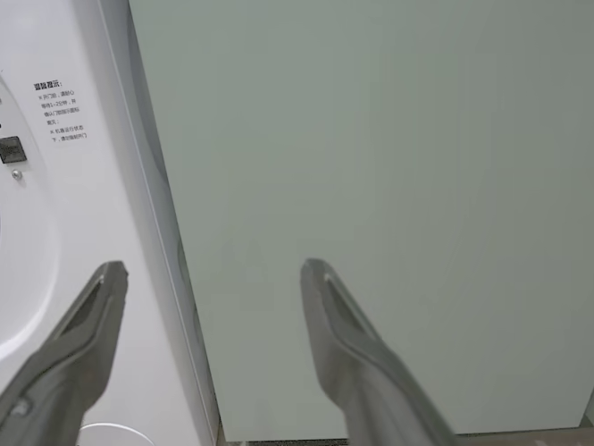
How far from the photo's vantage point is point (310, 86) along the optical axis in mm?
352

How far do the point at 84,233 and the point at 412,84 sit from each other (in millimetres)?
304

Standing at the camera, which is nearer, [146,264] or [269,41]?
[269,41]

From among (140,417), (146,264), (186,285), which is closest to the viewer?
(146,264)

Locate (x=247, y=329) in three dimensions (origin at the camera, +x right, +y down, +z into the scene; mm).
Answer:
(-52, 114, 459)

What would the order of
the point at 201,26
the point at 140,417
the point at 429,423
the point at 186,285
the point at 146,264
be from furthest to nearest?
the point at 140,417 → the point at 186,285 → the point at 146,264 → the point at 201,26 → the point at 429,423

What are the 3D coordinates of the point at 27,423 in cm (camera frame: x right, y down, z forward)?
(-4.0, 3.0, 5.8)

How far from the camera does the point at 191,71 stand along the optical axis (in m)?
0.34

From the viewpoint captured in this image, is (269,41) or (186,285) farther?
(186,285)

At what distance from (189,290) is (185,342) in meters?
0.07

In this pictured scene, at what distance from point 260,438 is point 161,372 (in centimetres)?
16.8

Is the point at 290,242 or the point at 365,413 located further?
the point at 290,242

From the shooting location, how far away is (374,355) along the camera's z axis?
0.273 feet

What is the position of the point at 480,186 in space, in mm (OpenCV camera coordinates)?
(153, -30, 409)

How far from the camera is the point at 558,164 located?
40.7cm

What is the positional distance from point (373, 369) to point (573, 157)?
15.61 inches

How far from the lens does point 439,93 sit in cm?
36.8

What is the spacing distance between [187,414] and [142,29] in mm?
420

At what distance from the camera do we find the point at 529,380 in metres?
0.53

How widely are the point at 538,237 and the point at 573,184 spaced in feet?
0.17

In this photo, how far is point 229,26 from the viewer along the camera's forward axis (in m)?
0.33

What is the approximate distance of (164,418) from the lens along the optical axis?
1.651 feet

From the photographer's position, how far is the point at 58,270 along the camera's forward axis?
1.286 feet
